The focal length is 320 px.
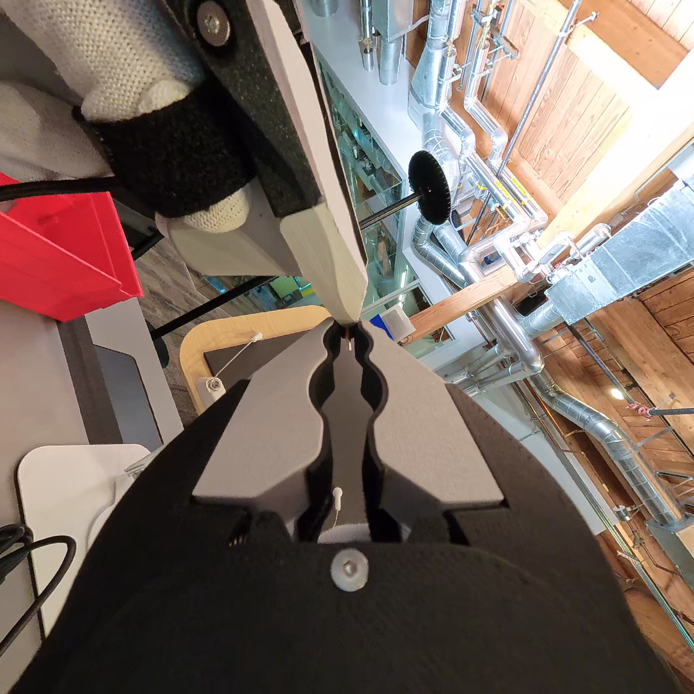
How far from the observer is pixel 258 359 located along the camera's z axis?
35.5cm

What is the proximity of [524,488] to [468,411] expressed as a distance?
2.3cm

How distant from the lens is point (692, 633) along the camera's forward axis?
3.601m

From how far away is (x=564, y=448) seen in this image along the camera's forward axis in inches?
147.70

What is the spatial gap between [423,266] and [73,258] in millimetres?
4323

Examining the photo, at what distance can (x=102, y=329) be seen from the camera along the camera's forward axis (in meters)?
0.475

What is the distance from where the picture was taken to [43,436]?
0.312 meters

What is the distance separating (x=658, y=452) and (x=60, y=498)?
473.7 cm

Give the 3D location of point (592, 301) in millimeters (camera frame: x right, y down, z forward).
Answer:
(1592, -291, 2036)

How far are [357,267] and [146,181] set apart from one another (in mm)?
62

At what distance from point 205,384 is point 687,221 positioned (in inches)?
79.24

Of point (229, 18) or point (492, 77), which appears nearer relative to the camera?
point (229, 18)

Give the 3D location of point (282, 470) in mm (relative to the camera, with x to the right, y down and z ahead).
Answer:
(-14, 27, 68)

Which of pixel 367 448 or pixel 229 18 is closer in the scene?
pixel 229 18

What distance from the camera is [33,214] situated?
453 mm

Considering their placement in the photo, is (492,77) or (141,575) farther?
(492,77)

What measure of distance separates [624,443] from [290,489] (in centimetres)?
358.7

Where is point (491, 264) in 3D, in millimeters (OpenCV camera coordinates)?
(1506, -856, 3292)

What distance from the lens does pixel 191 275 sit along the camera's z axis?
3343 millimetres

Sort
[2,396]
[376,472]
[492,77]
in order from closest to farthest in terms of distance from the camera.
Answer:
[376,472] → [2,396] → [492,77]

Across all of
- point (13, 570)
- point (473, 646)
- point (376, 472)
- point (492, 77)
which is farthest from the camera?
point (492, 77)

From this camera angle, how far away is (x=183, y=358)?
1.022 ft

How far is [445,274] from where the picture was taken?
3.832m
